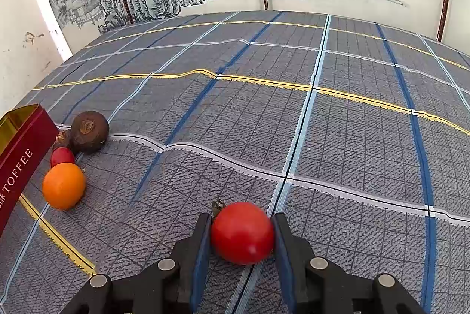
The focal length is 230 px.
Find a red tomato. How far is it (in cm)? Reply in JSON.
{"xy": [241, 229], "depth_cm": 10.0}
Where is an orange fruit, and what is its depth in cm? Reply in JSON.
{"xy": [65, 181], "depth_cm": 14.0}
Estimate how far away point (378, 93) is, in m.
0.197
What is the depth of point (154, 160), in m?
0.172
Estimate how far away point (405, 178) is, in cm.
13.3
